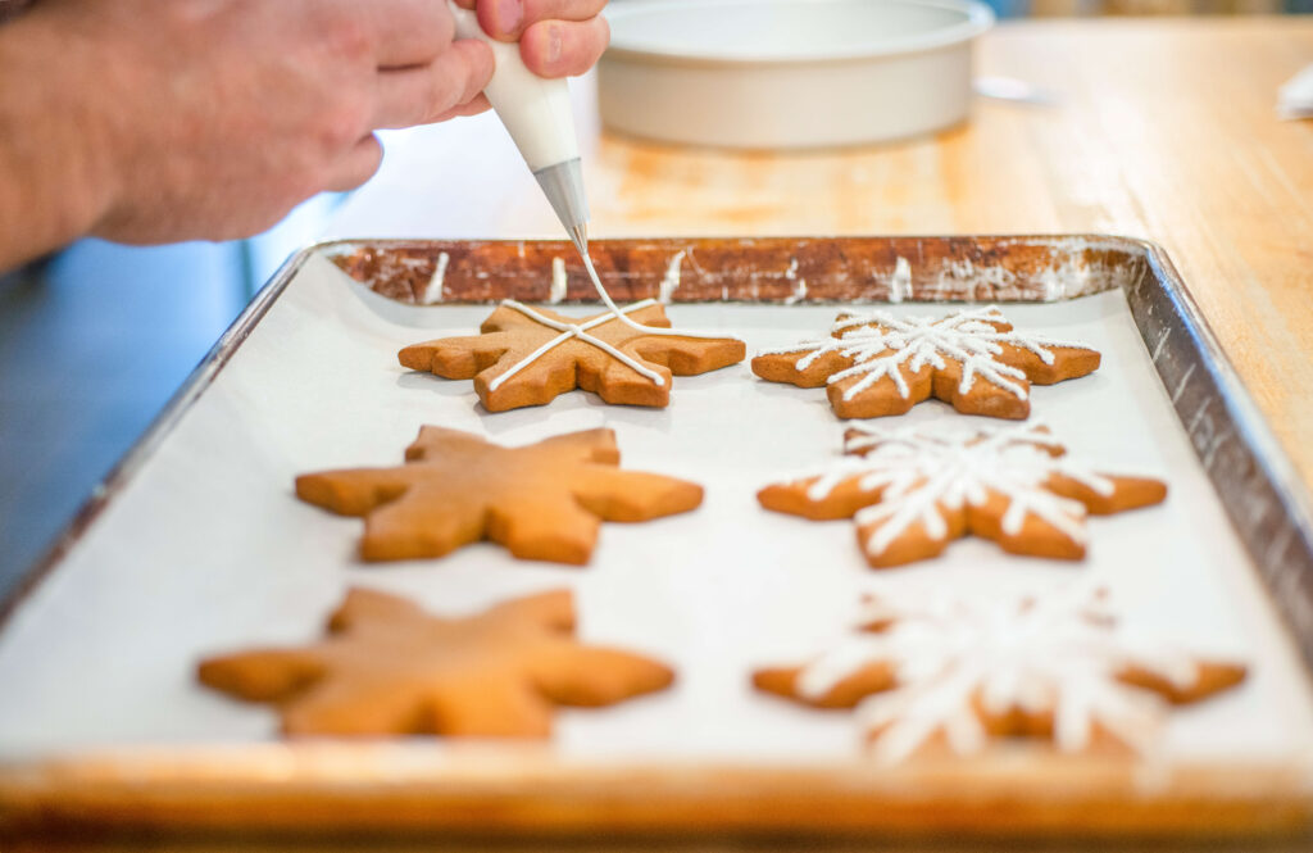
Along the viewing direction, how far away is the metal piping tip @ [567, 199]? Report lengths in centimeters. A rough figure will do. Answer in a sentence.
Answer: From the viewpoint of this photo, the metal piping tip @ [567, 199] is 59 cm away.
How far off is the gingerbread cookie @ [1000, 675] from whoever took this picture? Report lengths in centimeters. A rough figure will do. Answer in a sentence.
Answer: The gingerbread cookie @ [1000, 675] has a depth from the camera of 43 cm.
camera to the spot at [669, 631] distance pls
Report lengths in centimeters. A rough figure will do. Answer in a sentence.
Answer: The depth of the spot at [669, 631] is 46 cm.
Where along the depth axis is the spot at [1052, 676], counting from the camera? Report lengths in centimeters. A rough figure will do. Answer in a sentence.
Answer: Seen from the camera, the spot at [1052, 676] lies at a depth of 43 cm.
